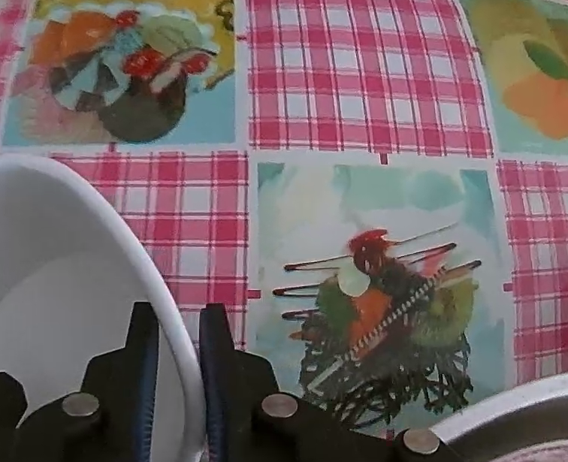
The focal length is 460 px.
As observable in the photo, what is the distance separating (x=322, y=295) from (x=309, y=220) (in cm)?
3.2

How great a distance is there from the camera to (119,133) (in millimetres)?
195

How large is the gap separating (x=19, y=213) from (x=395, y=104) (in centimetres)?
17.1

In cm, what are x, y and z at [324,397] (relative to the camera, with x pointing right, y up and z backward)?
(1.8, -6.6, -17.7)

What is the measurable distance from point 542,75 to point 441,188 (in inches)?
4.22

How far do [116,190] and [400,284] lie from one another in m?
0.128

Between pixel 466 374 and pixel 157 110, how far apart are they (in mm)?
183

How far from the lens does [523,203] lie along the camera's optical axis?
20.7cm

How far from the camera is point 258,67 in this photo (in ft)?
0.687

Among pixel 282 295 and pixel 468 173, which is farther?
pixel 468 173

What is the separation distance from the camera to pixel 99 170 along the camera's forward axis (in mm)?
190

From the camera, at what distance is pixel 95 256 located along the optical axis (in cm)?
15.4

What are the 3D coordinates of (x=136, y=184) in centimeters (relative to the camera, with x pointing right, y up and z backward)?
(-6.3, 2.0, -19.0)

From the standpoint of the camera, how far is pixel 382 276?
0.192 metres

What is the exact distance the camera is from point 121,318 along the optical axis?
0.153m

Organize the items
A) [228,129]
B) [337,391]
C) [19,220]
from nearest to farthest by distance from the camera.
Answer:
[19,220], [337,391], [228,129]

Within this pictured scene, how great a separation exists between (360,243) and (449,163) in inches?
2.38

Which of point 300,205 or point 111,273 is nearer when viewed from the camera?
point 111,273

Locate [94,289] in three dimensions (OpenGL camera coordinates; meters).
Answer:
(-0.068, -0.022, -0.157)

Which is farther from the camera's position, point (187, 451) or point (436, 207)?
point (436, 207)

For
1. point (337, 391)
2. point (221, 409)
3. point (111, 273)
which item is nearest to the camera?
point (221, 409)

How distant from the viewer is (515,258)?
0.200 m

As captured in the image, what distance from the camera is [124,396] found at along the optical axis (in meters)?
0.083
